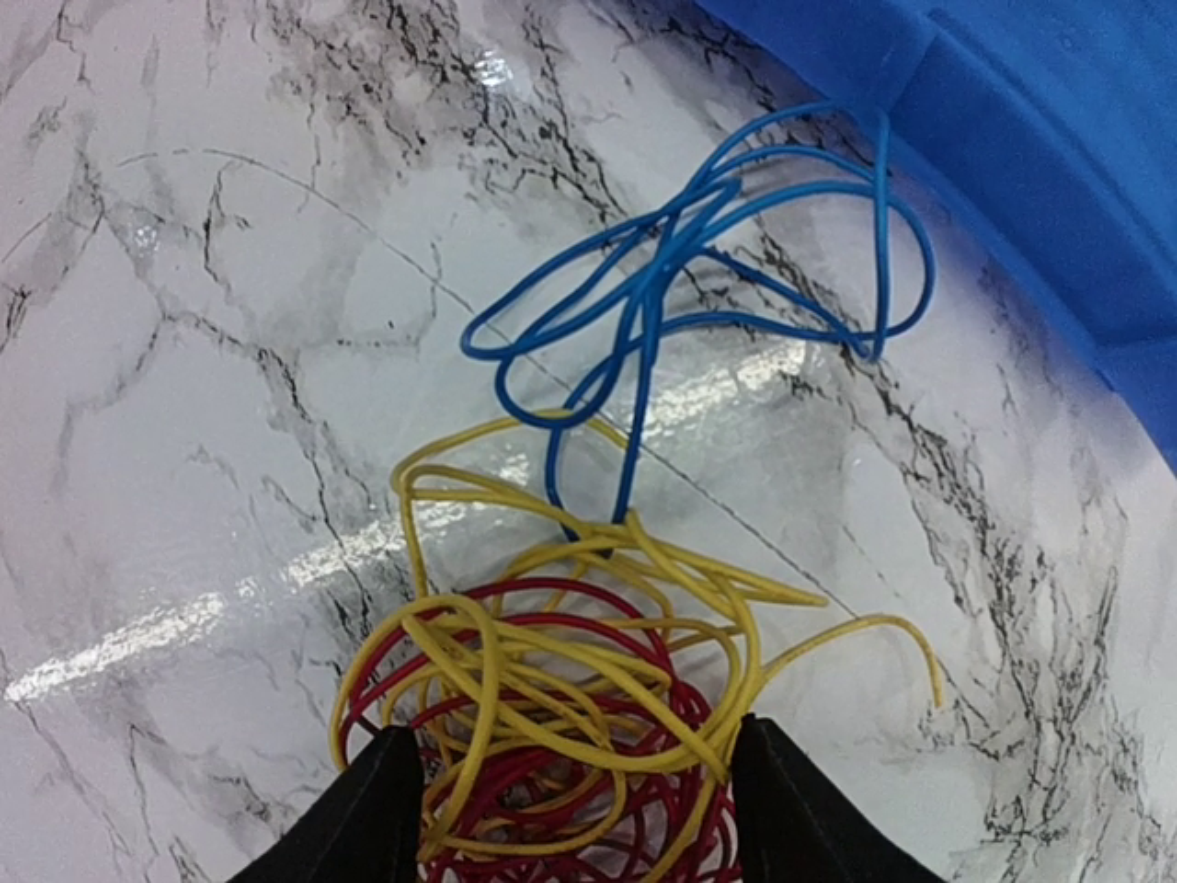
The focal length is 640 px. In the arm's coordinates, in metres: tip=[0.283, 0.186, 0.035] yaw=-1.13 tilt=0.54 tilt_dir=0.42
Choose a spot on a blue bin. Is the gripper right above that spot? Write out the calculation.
Blue bin: at (1032, 109)
Going straight down, the gripper lands at: (580, 758)
Offset right in the picture ≈ 0.072 m
Offset up in the picture ≈ 0.101 m
Picture right, in the arm's axes = (cos(yaw), sin(yaw)) = (cos(-1.13), sin(-1.13)) = (0.427, -0.904)
Picture up, in the arm's axes = (-sin(yaw), cos(yaw)) = (0.904, 0.427)
Move = offset right × picture right + offset up × picture up = 0.072 × (0.427, -0.904) + 0.101 × (0.904, 0.427) = (0.122, -0.022) m
New position = tip + move = (0.283, 0.186) + (0.122, -0.022) = (0.405, 0.164) m
Length of the move = √(0.122² + (-0.022)²) = 0.124 m
Lined up (within 0.02 m)? 0.124 ≥ 0.02, so no
